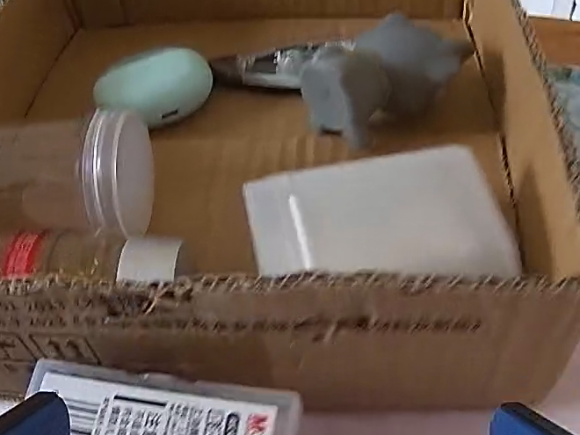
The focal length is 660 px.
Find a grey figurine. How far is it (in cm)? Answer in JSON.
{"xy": [394, 70], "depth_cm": 26.9}
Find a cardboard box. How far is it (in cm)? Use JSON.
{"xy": [345, 340], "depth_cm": 18.6}
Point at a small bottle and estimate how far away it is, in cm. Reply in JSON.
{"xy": [106, 257], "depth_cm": 21.2}
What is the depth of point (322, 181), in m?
0.221
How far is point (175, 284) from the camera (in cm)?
17.4
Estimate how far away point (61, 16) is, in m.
0.357
